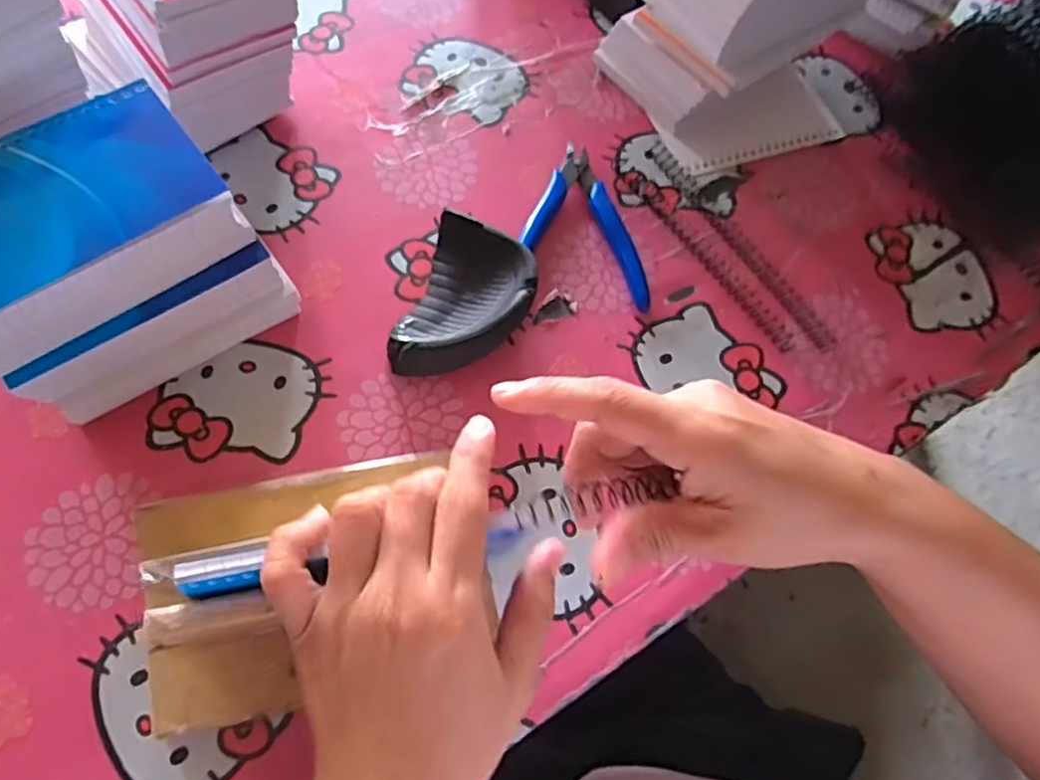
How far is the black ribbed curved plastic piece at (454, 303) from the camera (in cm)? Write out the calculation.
Endpoints: (473, 218), (405, 377)
Real size ≈ 9.8 cm
Size in pixels = √((473 − 405)² + (377 − 218)²) = 173 px
Focal length ≈ 650 px
Depth = focal length × real size / size in pixels = 650 × 9.8 / 173 = 36.8 cm
